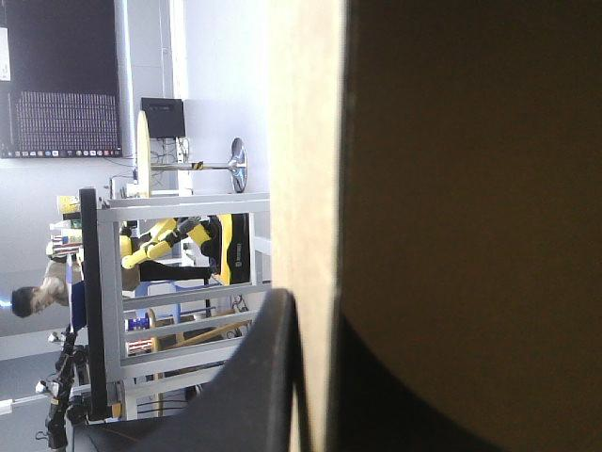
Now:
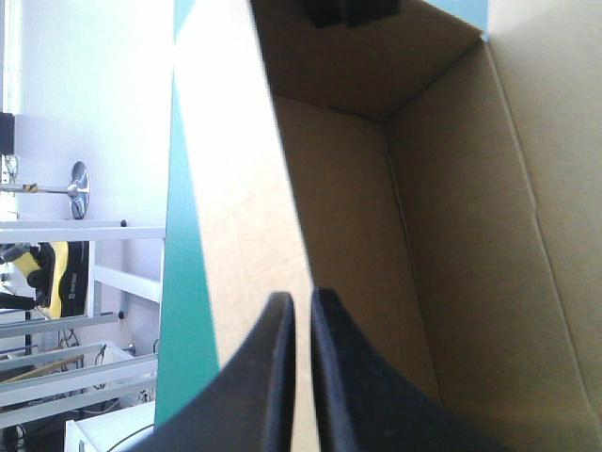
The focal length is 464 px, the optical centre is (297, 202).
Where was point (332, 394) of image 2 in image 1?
on the gripper
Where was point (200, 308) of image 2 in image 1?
hidden
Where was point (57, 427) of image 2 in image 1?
hidden
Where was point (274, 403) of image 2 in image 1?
on the gripper
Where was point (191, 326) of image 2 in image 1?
hidden
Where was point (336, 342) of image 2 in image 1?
on the gripper
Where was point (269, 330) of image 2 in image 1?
on the gripper
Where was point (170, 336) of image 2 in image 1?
hidden
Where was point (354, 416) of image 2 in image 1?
on the gripper
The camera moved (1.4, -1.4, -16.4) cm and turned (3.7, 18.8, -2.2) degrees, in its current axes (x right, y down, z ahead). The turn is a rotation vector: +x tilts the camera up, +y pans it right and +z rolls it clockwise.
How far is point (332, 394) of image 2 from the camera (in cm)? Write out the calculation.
Match in image 1: it moves with the camera, so can't triangulate
Depth ≈ 7.4 cm
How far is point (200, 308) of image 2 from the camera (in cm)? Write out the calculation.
Match in image 1: hidden, so can't triangulate
Depth ≈ 60.8 cm
